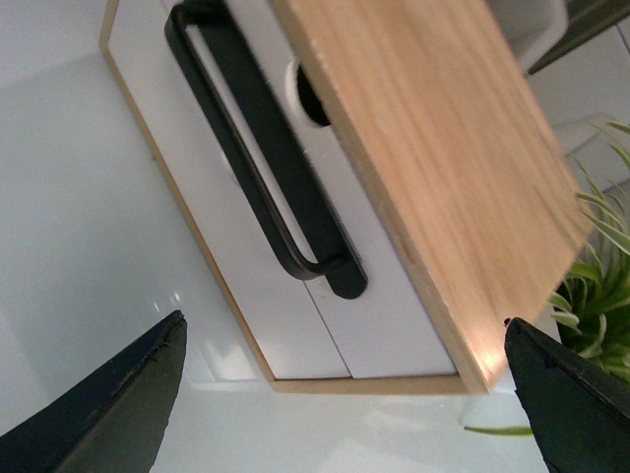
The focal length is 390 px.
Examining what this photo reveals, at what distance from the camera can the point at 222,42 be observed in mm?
216

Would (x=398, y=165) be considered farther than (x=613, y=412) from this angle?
Yes

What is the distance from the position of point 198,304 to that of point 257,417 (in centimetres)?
11.0

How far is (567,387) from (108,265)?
311 millimetres

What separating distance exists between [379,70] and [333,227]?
3.55 inches

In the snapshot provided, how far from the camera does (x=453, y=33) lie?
0.293 m

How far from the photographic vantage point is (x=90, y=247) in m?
0.301

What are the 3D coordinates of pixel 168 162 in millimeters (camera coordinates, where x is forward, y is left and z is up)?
(331, 124, 67)

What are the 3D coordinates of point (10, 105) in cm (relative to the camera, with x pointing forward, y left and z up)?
(29.6, 23.3, 10.3)

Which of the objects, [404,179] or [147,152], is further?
[147,152]

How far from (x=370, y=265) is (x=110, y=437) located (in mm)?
158

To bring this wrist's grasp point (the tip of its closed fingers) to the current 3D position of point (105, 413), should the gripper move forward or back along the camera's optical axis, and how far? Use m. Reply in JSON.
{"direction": "back", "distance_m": 0.034}

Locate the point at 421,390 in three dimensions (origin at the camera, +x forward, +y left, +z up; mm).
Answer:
(218, -59, -83)

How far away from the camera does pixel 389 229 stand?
0.193 metres

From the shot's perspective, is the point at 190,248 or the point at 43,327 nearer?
the point at 43,327

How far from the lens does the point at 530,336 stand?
91mm

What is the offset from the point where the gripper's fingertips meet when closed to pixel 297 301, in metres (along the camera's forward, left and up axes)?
(0.168, 0.020, -0.018)

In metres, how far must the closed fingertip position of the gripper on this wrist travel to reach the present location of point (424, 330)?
0.114

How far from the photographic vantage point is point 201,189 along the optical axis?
30.7cm

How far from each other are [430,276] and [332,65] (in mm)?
114

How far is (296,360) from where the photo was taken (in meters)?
0.299

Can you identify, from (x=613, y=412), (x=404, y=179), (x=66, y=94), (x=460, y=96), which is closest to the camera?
(x=613, y=412)

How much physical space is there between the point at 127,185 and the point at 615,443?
1.141 feet

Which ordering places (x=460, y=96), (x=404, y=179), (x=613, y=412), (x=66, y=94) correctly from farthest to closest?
1. (x=66, y=94)
2. (x=460, y=96)
3. (x=404, y=179)
4. (x=613, y=412)

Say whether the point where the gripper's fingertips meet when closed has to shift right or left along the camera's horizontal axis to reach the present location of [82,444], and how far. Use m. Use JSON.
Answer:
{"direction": "left", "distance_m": 0.045}

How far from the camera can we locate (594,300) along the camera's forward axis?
0.410 meters

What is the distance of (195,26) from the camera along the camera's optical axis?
215mm
